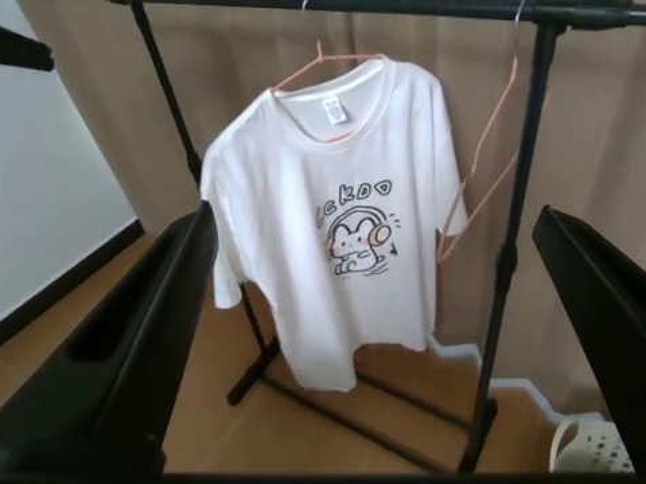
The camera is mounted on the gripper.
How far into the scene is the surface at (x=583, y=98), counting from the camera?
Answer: 74.1 centimeters
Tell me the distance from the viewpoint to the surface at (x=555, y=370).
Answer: 127.2 centimeters
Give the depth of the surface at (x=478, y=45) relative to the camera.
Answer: 78.7 centimeters
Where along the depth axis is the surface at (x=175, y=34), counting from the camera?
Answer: 123.1 centimeters
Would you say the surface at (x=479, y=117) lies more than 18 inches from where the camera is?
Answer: yes
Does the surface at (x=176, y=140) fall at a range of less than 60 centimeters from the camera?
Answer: no
